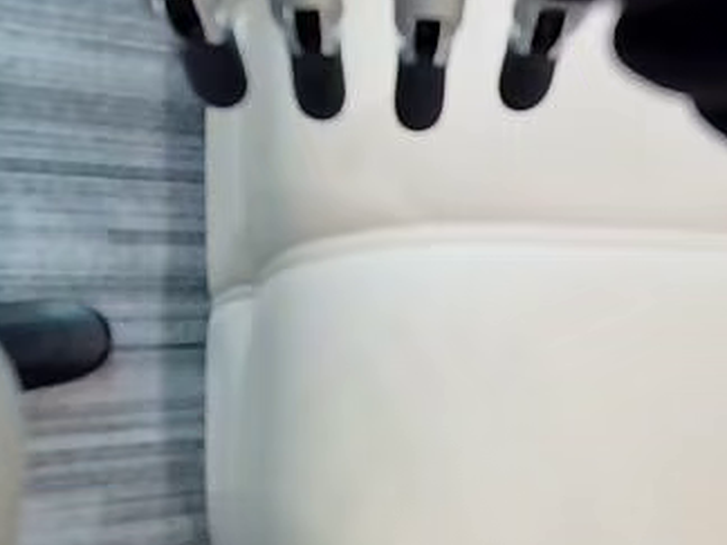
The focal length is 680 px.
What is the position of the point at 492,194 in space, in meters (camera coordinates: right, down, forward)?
(0.050, -0.030, 0.259)

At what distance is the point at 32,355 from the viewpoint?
53.3 centimetres

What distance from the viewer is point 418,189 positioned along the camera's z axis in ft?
0.84

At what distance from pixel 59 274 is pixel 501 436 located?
0.43 meters

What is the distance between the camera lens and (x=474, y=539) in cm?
24.4

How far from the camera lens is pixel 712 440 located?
0.28m

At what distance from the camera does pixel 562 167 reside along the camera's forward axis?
0.27 m

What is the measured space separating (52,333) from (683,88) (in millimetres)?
540

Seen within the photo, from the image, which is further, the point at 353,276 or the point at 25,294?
the point at 25,294

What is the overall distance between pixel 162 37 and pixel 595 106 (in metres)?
0.45

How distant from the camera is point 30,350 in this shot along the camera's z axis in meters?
0.53

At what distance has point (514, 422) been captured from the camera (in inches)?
9.87

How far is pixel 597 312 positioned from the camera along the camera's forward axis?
26.5 centimetres

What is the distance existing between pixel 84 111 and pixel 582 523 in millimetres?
504

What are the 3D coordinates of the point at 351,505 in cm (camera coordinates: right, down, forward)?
(-0.4, 8.4, 25.0)

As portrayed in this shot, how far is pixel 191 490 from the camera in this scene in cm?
58.7

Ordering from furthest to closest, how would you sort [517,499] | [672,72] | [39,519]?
1. [39,519]
2. [517,499]
3. [672,72]

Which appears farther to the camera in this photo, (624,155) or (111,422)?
(111,422)

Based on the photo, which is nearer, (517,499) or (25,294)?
(517,499)

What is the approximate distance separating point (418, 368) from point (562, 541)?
0.08 meters

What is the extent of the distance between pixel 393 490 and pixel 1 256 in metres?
0.43

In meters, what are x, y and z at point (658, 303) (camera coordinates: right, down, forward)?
(0.122, 0.013, 0.275)

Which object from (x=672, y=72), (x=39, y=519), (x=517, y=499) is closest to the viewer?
(x=672, y=72)
